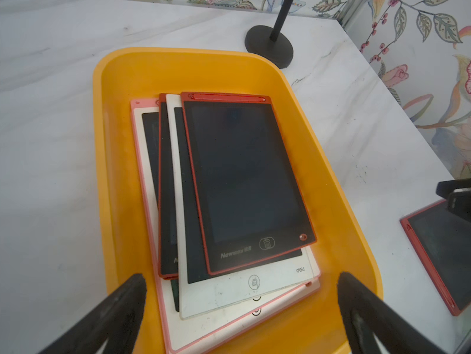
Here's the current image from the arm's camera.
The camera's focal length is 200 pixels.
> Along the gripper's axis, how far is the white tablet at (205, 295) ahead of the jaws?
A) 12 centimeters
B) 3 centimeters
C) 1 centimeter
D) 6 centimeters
D
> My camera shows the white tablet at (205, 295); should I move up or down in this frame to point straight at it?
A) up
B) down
B
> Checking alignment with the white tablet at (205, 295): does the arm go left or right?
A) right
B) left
B
